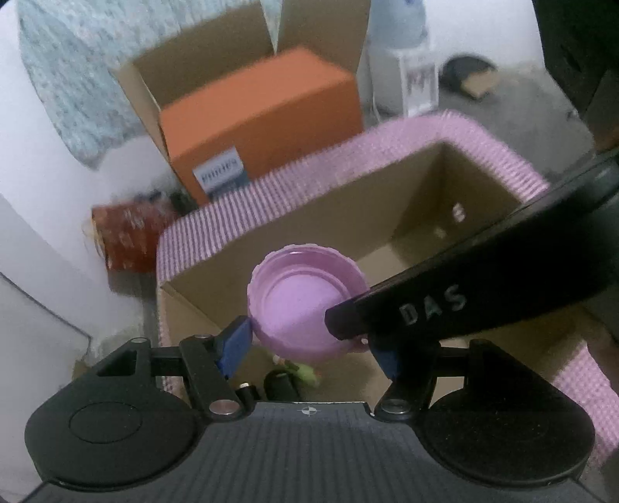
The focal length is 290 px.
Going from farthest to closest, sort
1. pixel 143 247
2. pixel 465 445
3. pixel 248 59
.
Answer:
pixel 143 247
pixel 248 59
pixel 465 445

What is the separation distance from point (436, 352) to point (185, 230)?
43.7cm

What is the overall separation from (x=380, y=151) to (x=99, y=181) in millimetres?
1252

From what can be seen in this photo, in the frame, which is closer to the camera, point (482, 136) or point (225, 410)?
point (225, 410)

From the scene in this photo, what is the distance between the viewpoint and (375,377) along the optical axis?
0.248 m

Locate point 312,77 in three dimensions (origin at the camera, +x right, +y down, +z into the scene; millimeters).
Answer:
(2, -381, 539)

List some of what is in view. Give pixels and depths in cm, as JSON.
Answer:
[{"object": "orange box", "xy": [263, 128], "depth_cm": 53.3}, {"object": "pink lid", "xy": [306, 298], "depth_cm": 15.7}, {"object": "cardboard box", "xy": [418, 217], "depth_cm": 31.6}, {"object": "red packet", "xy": [124, 236], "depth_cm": 79.1}]

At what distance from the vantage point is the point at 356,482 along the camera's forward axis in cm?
4.0

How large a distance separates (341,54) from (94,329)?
4.171 feet

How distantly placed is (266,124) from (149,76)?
47.3 cm

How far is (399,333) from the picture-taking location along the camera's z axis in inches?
3.12

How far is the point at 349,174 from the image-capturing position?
41.0cm

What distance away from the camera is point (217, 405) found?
61 mm

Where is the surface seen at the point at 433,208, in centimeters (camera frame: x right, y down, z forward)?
(14.1, -5.5, 31.2)

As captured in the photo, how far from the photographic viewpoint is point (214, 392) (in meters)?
0.067

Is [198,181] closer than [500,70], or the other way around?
[198,181]

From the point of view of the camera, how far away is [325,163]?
43.8 centimetres

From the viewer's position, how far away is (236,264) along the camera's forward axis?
257 millimetres
